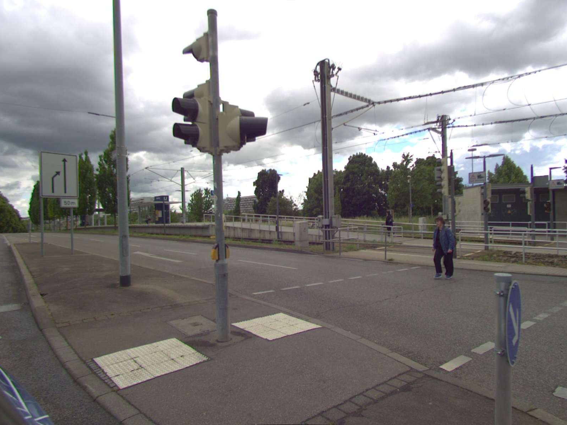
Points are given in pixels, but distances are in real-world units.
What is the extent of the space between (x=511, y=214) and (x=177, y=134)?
30084 mm

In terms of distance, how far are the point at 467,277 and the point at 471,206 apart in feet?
77.7

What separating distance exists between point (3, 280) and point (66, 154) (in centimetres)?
604

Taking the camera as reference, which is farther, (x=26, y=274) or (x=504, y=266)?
(x=504, y=266)

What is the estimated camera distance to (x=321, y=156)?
15.2m

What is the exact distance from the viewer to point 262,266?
435 inches

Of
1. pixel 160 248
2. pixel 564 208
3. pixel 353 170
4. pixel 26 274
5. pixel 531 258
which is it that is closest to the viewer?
pixel 26 274

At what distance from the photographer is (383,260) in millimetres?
12148

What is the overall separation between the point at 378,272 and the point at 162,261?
7.38m

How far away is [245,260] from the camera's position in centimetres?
1267

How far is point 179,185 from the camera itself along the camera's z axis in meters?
41.5

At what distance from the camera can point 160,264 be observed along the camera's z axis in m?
11.7

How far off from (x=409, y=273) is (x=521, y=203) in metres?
23.3

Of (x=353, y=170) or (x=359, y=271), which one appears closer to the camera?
(x=359, y=271)

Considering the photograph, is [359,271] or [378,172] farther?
[378,172]

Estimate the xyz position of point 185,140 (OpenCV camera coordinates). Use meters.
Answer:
(-1.13, -0.81, 4.12)

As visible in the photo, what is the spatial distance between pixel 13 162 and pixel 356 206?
4452cm

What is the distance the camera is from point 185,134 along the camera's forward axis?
4075 mm

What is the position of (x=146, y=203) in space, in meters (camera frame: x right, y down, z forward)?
(-16.71, -1.04, 43.82)

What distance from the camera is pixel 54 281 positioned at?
7604 mm

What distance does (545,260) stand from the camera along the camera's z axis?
12.6 m

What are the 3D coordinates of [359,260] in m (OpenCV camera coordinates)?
(2.68, 1.65, 12.42)

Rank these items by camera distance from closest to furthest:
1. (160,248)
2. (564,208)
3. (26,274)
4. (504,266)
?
(26,274) < (504,266) < (160,248) < (564,208)
